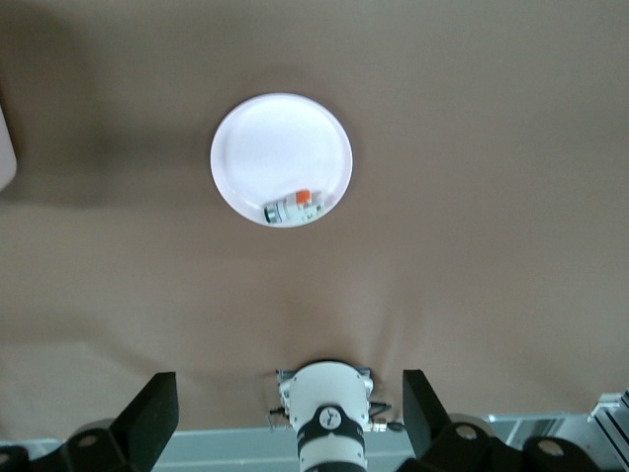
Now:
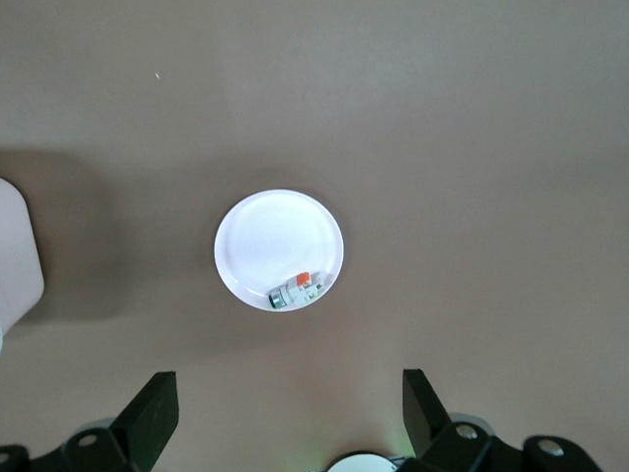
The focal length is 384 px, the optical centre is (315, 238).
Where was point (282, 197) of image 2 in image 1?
[294, 103]
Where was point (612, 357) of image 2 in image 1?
[583, 311]
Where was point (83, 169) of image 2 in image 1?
[59, 31]
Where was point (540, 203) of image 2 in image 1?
[569, 154]
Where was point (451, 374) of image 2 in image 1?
[431, 306]
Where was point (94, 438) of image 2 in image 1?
on the gripper
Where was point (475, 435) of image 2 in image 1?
on the gripper
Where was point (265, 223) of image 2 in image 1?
[271, 130]
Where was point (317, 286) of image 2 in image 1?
[317, 207]
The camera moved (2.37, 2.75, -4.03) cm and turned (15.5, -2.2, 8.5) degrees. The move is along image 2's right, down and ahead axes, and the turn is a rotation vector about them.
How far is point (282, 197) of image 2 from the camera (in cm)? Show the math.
Match in image 1: (294, 103)
Lens distortion: small
Without the rotation = (294, 103) rotated by (-15.5, 2.2, -8.5) degrees = (298, 215)
Parallax in y = 215 - 197 = 18 px
Pixels from centre = 215 - 238 = -23 px
Depth = (focal length × move down - pixels from centre × move ahead) / parallax = (384 × 2.75 - (-23) × (-4.03)) / 18 = (1056 - 92.69) / 18 = 963.31 / 18 = 53.5 cm
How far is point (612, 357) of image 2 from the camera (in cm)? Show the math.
Match in image 1: (583, 311)
Lens distortion: small
Without the rotation = (583, 311) rotated by (-15.5, 2.2, -8.5) degrees = (646, 383)
Parallax in x = 646 - 612 = 34 px
Pixels from centre = 646 - 315 = 331 px
Depth = (focal length × move right - pixels from centre × move ahead) / parallax = (384 × 2.37 - 331 × (-4.03)) / 34 = (910.08 - (-1333.93)) / 34 = 2244.01 / 34 = 66.0 cm
